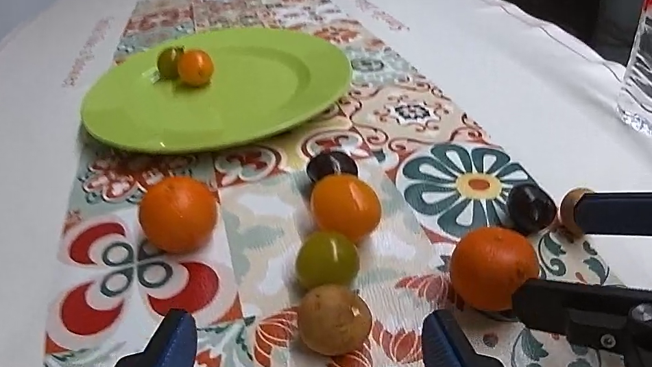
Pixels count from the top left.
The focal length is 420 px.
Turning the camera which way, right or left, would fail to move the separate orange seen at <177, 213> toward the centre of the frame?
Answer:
right
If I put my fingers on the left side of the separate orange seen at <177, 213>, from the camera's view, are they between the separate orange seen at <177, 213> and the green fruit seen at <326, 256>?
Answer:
no
